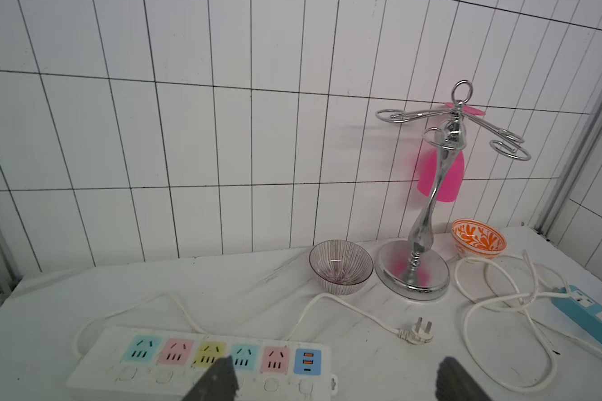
the white strip located at (105,372) camera distance ... 0.341m.
the white strip located at (105,372) alignment move from the gripper axis ... 0.252m left, 0.229m down.
